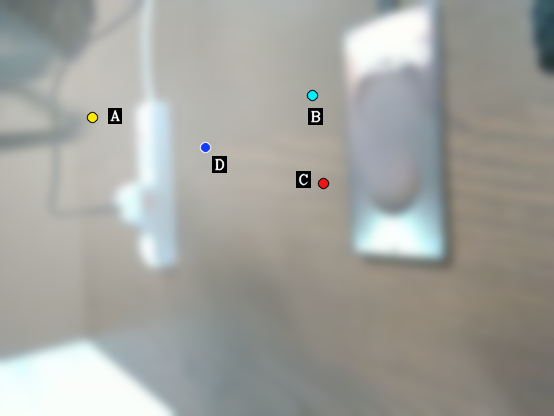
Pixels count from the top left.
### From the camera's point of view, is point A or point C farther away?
point A

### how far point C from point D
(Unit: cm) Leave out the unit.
19.6

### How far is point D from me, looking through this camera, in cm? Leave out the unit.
52.6

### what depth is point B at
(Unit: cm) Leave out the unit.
37.9

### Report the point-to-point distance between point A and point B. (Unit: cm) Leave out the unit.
59.1

